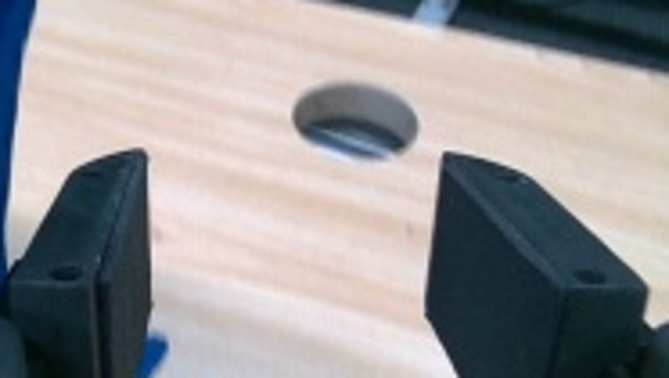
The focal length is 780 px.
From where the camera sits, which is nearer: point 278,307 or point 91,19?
point 278,307

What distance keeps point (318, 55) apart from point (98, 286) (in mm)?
282

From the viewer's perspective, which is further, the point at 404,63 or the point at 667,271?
the point at 404,63

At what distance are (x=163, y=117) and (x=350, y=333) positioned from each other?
0.123 metres

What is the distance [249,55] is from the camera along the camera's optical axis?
34.3 centimetres

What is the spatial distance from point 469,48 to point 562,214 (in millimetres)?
279

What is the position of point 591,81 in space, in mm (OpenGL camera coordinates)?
(109, 46, -353)

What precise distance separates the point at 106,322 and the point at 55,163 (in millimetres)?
220

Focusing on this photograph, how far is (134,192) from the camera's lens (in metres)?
0.099

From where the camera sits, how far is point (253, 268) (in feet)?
0.832

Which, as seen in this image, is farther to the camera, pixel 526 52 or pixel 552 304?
pixel 526 52

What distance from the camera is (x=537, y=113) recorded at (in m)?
0.334

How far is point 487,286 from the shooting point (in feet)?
0.309

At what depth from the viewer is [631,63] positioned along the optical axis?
1.586m

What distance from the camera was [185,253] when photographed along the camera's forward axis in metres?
0.254

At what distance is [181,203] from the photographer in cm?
27.2

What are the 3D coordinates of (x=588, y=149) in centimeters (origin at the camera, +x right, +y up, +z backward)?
(9.6, 1.5, -31.8)

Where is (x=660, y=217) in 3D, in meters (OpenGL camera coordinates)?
(0.113, -0.010, -0.293)

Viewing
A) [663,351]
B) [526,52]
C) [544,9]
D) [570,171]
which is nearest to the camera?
[663,351]

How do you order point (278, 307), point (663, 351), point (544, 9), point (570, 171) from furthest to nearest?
1. point (544, 9)
2. point (570, 171)
3. point (278, 307)
4. point (663, 351)

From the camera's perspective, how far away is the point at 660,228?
11.39 inches

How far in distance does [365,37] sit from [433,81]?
42 millimetres

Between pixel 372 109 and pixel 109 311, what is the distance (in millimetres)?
268
